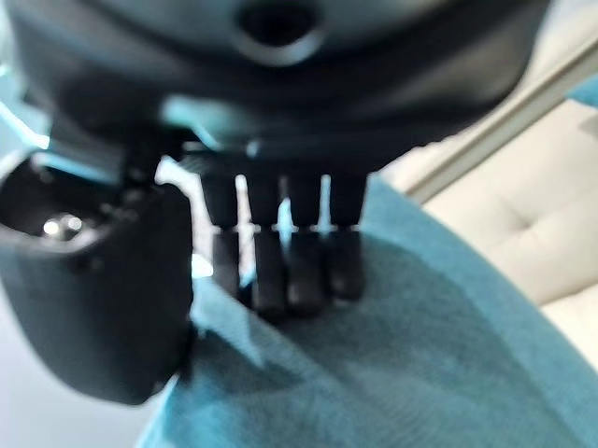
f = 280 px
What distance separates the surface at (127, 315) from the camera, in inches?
About 2.4 inches.
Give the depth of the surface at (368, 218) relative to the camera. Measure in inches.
5.7 inches.
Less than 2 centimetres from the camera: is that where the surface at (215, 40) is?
No
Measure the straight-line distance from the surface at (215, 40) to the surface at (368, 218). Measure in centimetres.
It comes to 11.7 centimetres.
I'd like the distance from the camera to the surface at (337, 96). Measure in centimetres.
It's roughly 4.8 centimetres from the lens.
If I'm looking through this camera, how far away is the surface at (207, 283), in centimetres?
Looks like 11.5 centimetres.
